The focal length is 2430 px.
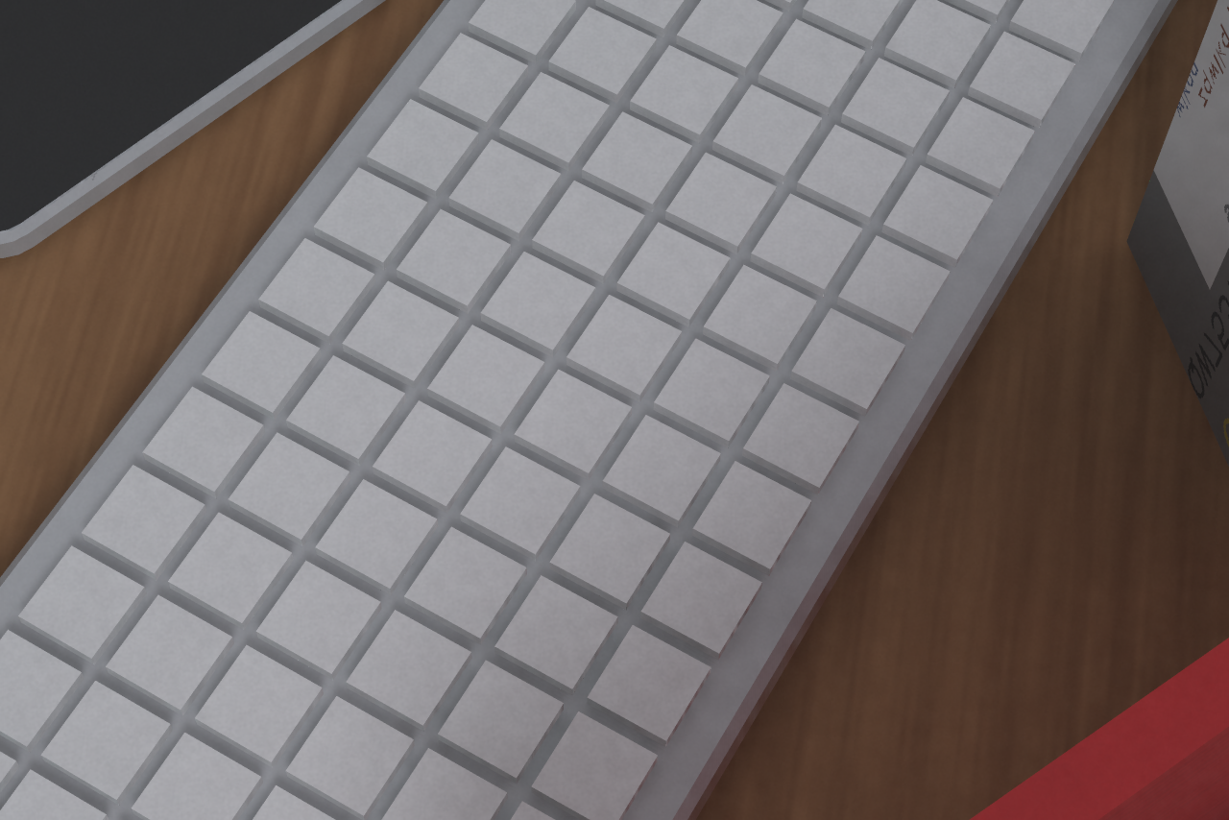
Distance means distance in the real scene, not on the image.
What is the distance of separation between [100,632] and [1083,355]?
19.7 centimetres

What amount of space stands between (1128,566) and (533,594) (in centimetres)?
11.4

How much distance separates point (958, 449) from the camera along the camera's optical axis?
1.541 ft

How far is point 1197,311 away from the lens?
464 mm

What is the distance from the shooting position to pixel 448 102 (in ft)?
1.593

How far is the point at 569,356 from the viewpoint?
459 millimetres

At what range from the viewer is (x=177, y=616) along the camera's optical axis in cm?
43.3

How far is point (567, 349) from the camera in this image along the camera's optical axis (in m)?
0.463

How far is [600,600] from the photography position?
17.27 inches

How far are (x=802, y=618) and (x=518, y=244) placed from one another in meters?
0.094

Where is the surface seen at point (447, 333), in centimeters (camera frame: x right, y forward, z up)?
(-3.2, 46.1, 1.4)

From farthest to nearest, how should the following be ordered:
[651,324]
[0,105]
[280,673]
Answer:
[0,105] → [651,324] → [280,673]

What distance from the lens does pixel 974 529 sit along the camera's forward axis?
0.462 m

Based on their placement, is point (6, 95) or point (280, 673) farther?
point (6, 95)

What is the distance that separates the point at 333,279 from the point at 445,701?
0.088 meters

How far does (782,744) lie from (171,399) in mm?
131

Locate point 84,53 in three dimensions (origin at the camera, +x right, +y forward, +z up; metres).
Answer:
(-0.109, 0.501, 0.073)

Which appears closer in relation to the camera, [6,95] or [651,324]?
[651,324]

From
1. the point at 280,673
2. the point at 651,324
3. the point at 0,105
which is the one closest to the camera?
the point at 280,673

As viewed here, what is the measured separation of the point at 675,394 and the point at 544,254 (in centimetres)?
4.1

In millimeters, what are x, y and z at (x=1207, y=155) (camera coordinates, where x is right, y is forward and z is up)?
(108, 442, 46)

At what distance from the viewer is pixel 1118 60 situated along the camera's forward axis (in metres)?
0.497

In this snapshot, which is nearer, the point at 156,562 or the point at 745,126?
the point at 156,562
